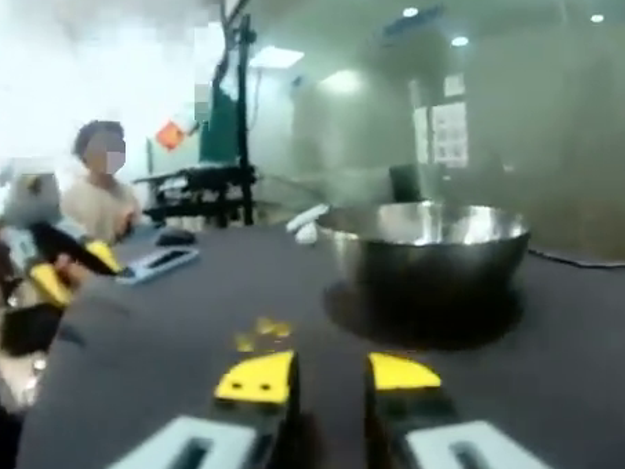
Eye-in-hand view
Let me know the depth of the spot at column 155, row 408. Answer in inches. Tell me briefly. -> The spot at column 155, row 408 appears at a camera distance of 5.5 in.
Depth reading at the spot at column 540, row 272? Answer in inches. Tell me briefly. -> From the viewpoint of this photo, the spot at column 540, row 272 is 11.7 in away.
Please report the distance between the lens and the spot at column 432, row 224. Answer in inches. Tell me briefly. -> The distance between the lens and the spot at column 432, row 224 is 12.5 in.
